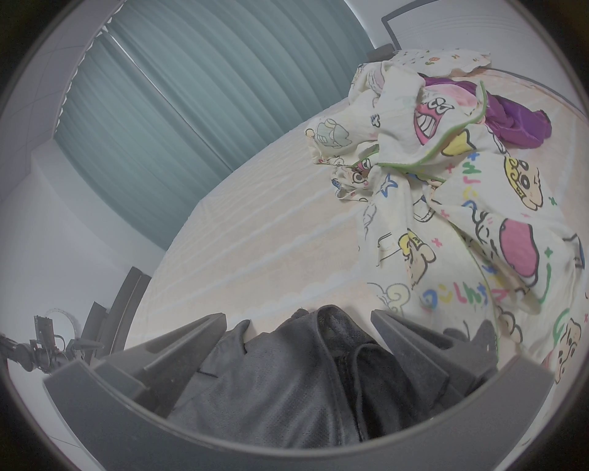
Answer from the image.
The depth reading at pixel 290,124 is 1.174 m.
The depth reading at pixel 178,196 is 1.483 m.
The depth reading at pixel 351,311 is 0.121 m.
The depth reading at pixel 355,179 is 0.172 m.
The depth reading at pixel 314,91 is 1.010 m.
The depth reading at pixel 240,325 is 0.163 m.
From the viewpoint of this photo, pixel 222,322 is 0.083 m away.
